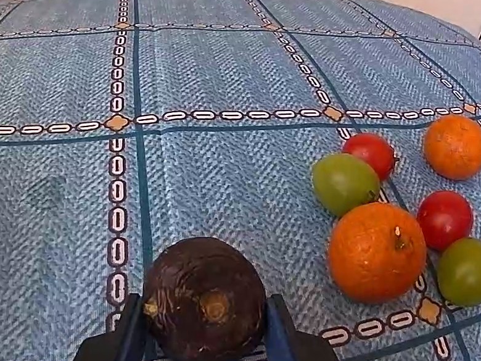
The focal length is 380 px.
Prompt: If you stuck a marker halfway between the dark brown round fruit near (x=205, y=295) and the orange near (x=376, y=255), which side of the marker would the dark brown round fruit near (x=205, y=295) be on, left or right?
Response: left

Prompt: To wedge a folded napkin into the gap between the orange near (x=376, y=255) and the dark brown round fruit near (x=205, y=295), which side of the orange near (x=376, y=255) should it go against, from the camera's view: right or left?
Response: left

Prompt: If someone viewed this photo upside down, would the green tomato near (x=345, y=183) look lower than the dark brown round fruit near (x=205, y=295) to them?
Response: yes

